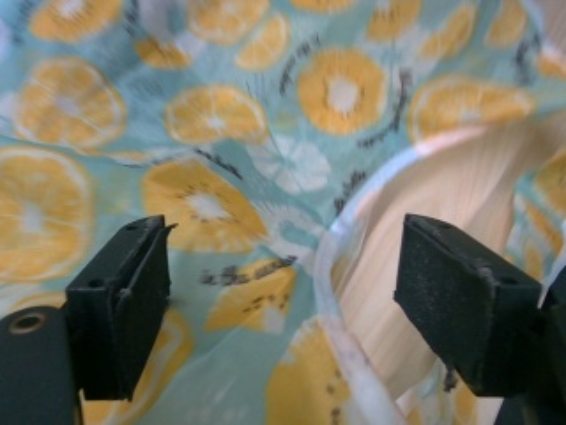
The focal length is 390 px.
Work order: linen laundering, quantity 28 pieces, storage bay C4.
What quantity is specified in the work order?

28 pieces

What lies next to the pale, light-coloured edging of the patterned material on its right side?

A pale, wood-coloured surface lies next to the edging.

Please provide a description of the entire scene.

A wrinkled teal material decorated with yellow fruit slices, white shapes and dark lettering fills most of the view. Its pale edge curves around an area where a light, wood-coloured surface is visible. Two black gripper fingers extend into the view from the lower left and lower right.

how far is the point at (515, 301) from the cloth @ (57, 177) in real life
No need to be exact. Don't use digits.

Eighteen centimetres

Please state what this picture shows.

The picture shows a close view of teal fabric-like material printed with yellow fruit slices, with two dark gripper fingers in the foreground.

